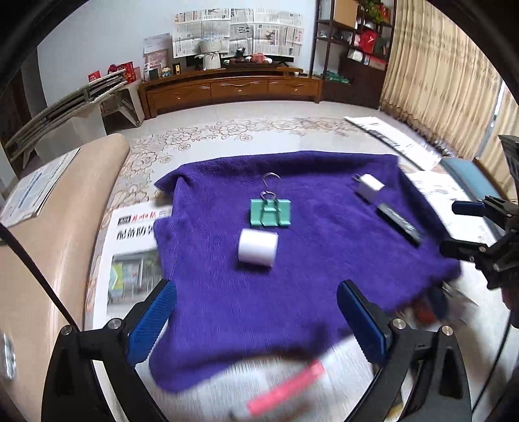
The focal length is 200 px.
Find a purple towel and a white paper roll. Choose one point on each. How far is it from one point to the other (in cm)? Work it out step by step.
Purple towel: at (291, 285), depth: about 17.1 cm
White paper roll: at (258, 248), depth: about 16.6 cm
Difference in the image plane: about 4.5 cm
Depth difference = 17.1 - 16.6 = 0.5 cm
Distance = sqrt(difference in the image plane^2 + depth difference^2) = sqrt(4.5^2 + 0.5^2) = 4.5 cm
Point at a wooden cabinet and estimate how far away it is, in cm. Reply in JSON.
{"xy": [233, 87], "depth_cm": 155.0}
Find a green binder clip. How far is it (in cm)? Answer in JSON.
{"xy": [270, 213], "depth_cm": 20.8}
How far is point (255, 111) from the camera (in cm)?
152.4
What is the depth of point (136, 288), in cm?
16.6
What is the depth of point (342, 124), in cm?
42.9
